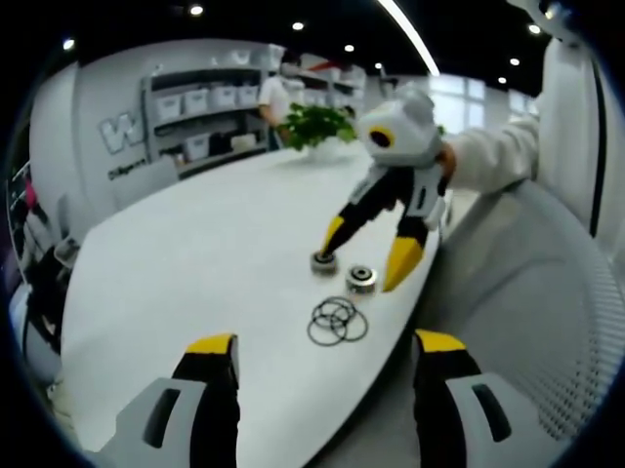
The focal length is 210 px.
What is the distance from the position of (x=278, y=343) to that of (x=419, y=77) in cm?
575.3

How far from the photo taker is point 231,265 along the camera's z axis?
0.32m

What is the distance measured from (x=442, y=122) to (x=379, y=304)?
522.4 cm

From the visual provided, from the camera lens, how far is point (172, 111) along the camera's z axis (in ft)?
4.40

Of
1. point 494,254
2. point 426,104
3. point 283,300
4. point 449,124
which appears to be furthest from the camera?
point 449,124

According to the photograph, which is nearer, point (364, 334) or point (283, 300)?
point (364, 334)

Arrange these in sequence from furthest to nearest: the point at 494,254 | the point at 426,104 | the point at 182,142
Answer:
the point at 182,142 > the point at 494,254 > the point at 426,104

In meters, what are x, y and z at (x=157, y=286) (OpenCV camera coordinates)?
(-0.284, 0.083, 0.274)

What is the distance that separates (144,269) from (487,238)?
59.3 centimetres

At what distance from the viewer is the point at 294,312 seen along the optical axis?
24.4 centimetres

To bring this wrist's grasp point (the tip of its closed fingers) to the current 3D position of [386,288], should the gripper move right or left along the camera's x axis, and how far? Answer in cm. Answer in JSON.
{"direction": "right", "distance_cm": 4.7}

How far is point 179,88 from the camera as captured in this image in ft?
5.19

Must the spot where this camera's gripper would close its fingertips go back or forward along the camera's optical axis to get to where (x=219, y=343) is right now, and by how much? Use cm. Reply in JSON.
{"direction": "back", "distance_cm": 2.7}

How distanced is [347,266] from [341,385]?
0.18 metres

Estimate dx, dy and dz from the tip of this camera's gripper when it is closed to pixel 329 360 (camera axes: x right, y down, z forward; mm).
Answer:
(6, 67, 73)

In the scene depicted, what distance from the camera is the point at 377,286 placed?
0.28 m

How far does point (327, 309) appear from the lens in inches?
9.72

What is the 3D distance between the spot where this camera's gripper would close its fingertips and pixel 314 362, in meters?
0.10

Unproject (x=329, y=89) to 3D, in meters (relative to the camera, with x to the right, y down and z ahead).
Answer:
(0.159, -2.588, 2.905)

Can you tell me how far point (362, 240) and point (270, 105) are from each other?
1.56 meters

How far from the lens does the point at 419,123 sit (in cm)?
15.7

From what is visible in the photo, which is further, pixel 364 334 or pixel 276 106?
pixel 276 106

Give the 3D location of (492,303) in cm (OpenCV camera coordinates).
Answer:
(15.2, 5.7, 12.9)

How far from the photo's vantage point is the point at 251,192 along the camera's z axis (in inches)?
24.62

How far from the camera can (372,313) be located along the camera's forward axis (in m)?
0.24

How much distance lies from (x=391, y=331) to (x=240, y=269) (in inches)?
9.45

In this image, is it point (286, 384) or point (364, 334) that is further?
point (364, 334)
